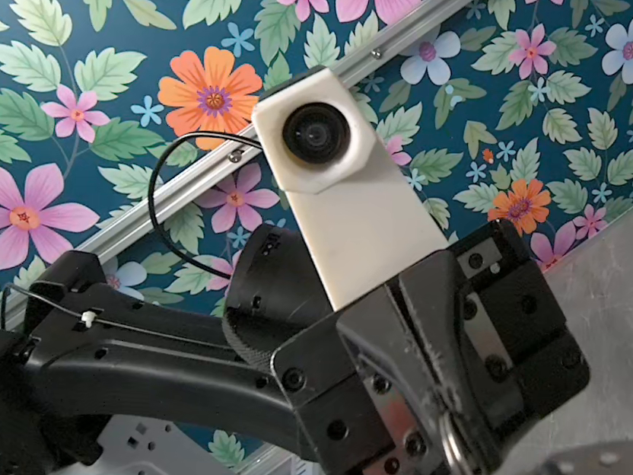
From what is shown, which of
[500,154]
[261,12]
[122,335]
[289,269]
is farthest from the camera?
[500,154]

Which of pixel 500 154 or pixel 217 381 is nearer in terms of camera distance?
pixel 217 381

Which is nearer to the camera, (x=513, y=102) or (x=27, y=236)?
(x=513, y=102)

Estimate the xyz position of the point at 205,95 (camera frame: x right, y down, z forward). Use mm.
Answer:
(-123, -165, 685)

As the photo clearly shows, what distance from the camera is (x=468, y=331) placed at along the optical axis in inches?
7.17

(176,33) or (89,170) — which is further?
(89,170)

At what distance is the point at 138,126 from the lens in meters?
0.703

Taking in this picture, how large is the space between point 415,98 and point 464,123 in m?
0.078

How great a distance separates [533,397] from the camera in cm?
17.8

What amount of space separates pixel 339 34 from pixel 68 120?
32.6cm

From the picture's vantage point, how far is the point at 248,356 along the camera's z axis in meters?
0.290

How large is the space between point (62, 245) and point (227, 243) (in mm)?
190

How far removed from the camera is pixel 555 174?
2.358ft

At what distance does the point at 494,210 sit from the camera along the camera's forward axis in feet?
2.445

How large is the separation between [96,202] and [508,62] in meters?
0.554

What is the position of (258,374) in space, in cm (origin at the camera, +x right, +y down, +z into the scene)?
(-2.7, 7.2, 32.0)

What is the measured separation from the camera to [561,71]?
0.654 meters

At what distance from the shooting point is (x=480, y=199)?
740mm

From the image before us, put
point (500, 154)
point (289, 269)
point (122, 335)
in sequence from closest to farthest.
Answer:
point (289, 269) < point (122, 335) < point (500, 154)

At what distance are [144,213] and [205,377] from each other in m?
0.442

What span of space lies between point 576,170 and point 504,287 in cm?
62.8

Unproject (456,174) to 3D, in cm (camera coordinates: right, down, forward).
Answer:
(20.5, -8.6, 72.4)

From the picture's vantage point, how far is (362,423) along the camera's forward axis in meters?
0.193
